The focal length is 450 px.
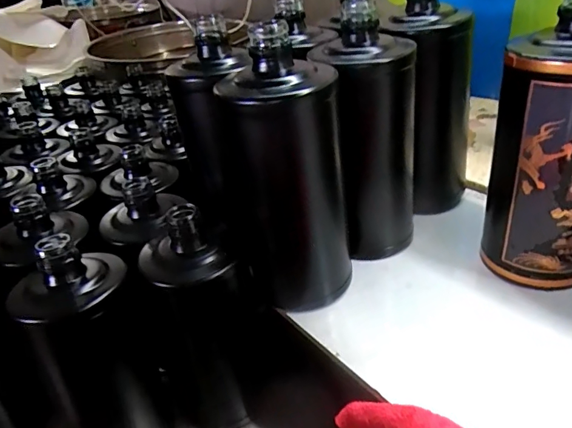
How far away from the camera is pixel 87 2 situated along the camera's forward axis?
1.65 metres

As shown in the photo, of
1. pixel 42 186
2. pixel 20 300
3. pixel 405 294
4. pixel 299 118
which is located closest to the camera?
pixel 299 118

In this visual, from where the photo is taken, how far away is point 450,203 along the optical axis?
431 mm

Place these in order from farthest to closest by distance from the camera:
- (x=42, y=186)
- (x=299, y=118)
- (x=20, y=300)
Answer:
(x=42, y=186) > (x=20, y=300) > (x=299, y=118)

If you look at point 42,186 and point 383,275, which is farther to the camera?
point 42,186

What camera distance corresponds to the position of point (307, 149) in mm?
285

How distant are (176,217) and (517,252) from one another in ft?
0.81

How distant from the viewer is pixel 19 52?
1.01m

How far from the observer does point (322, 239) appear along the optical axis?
0.33m

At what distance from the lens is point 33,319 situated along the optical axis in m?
0.28

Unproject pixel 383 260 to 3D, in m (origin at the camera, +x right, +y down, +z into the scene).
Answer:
(0.084, 0.040, 0.384)

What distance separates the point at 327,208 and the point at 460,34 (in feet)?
0.58

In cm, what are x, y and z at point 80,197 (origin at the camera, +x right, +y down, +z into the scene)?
(-19.9, -1.6, 43.9)

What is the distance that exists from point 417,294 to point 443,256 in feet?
0.20

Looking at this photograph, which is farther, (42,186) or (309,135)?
(42,186)

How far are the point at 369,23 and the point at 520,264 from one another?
0.672 ft

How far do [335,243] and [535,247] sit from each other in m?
0.14

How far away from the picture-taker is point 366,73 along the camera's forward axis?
0.31 meters

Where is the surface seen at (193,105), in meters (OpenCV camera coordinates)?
(-0.068, -0.080, 0.332)

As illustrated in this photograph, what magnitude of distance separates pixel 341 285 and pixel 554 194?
0.16 m

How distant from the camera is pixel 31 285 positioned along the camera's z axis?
306mm

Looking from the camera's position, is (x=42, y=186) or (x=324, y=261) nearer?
(x=324, y=261)

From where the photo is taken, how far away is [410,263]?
0.38m
